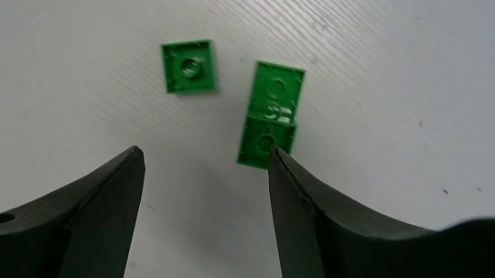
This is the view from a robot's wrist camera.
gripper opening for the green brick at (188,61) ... 3.2 cm
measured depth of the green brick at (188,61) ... 22.9 cm
